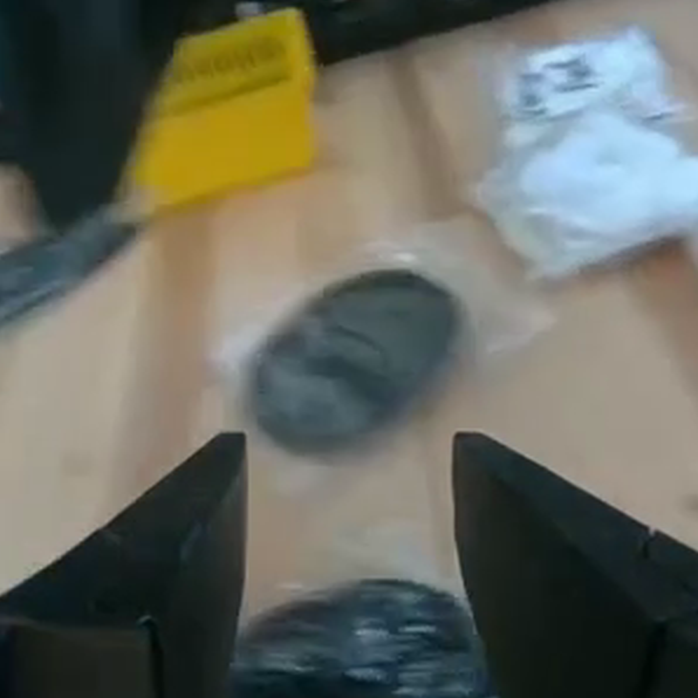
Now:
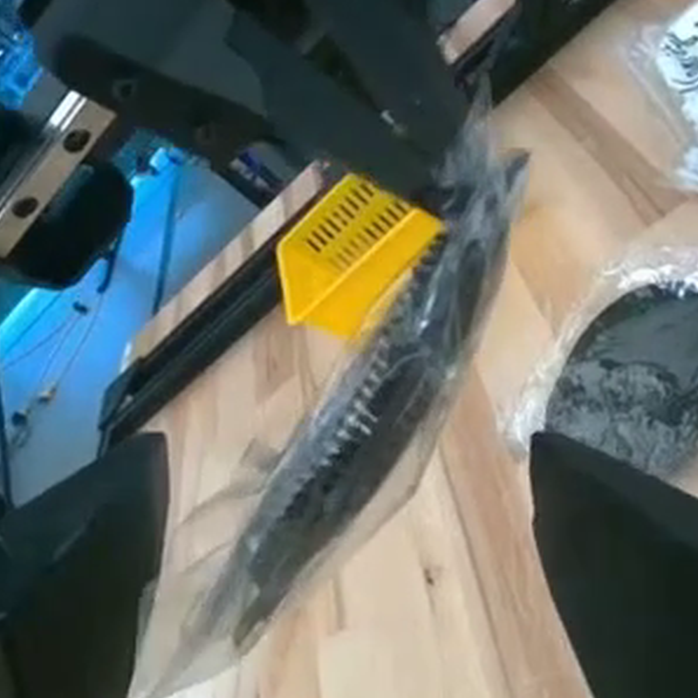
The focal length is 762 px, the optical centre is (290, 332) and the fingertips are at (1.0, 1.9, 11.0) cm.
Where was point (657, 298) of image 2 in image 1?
[405, 284]
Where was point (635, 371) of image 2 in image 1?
[354, 341]
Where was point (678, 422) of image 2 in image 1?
[372, 403]
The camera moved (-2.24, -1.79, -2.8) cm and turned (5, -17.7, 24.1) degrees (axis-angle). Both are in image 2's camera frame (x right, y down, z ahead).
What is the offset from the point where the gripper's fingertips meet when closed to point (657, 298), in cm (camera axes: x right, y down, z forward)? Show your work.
In image 1: (405, 284)
Lens distortion: small
Without the rotation = (405, 284) rotated by (-5, 17.7, -24.1) degrees = (638, 249)
Disparity in y = 249 − 298 = -49 px
Pixels from centre = 249 − 332 = -83 px
Depth = (focal length × move down − pixels from centre × move ahead) / disparity = (762 × (-1.79) − (-83) × (-2.8)) / (-49) = (-1363.98 − 232.4) / (-49) = -1596.38 / (-49) = 32.6 cm
Right of the camera = (x − centre x) × depth / focal length = (657 − 290) × 32.6 / 762 = 15.7 cm
Down from the camera = (y − centre y) × depth / focal length = (298 − 332) × 32.6 / 762 = -1.5 cm
Offset = (right, down, depth) − fingertips = (15.7, -1.5, 32.6) − (1.0, 1.9, 11.0) = (14.7, -3.4, 21.6) cm
Is that point where the fingertips would close? no
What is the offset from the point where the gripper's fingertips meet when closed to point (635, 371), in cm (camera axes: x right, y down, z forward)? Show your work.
In image 1: (354, 341)
Lens distortion: small
Without the rotation = (354, 341) rotated by (-5, 17.7, -24.1) degrees = (611, 328)
Disparity in y = 328 − 371 = -43 px
Pixels from centre = 328 − 332 = -4 px
Depth = (focal length × move down − pixels from centre × move ahead) / disparity = (762 × (-1.79) − (-4) × (-2.8)) / (-43) = (-1363.98 − 11.2) / (-43) = -1375.18 / (-43) = 32.0 cm
Right of the camera ≈ 14.6 cm
Down from the camera ≈ 1.6 cm
Offset = (right, down, depth) − fingertips = (14.6, 1.6, 32.0) − (1.0, 1.9, 11.0) = (13.6, -0.3, 21.0) cm
Is that point where the fingertips would close? no
